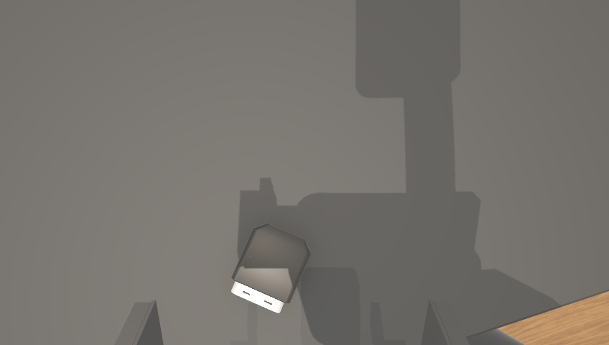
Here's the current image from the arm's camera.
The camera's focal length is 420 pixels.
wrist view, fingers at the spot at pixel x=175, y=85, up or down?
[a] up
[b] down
a
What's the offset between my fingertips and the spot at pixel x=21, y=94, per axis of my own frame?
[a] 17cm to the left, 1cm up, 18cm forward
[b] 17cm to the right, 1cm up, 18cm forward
a
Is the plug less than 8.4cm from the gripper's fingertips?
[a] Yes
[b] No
b
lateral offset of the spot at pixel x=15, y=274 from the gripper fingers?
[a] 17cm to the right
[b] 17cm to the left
b
